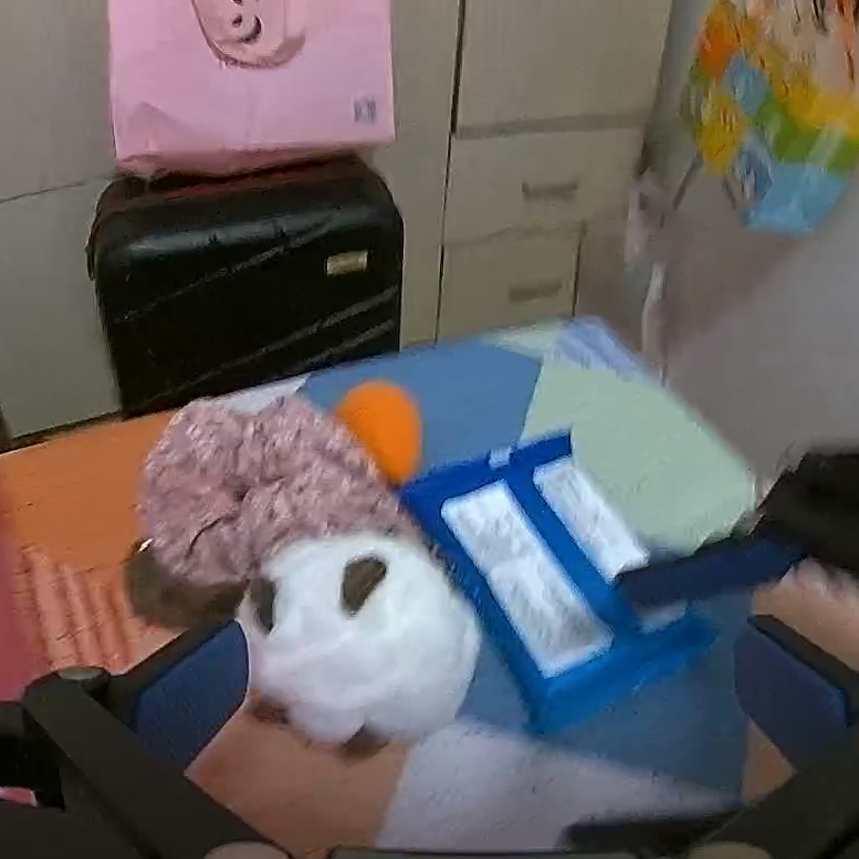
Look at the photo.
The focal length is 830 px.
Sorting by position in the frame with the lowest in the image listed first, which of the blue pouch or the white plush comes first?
the white plush
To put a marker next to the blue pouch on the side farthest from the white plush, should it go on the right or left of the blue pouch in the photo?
right
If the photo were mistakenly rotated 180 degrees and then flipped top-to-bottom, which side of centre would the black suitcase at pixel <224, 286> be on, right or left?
right
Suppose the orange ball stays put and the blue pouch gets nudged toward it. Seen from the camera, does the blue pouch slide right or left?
left
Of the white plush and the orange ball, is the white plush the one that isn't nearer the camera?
no
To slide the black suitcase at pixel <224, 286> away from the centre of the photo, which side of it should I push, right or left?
right
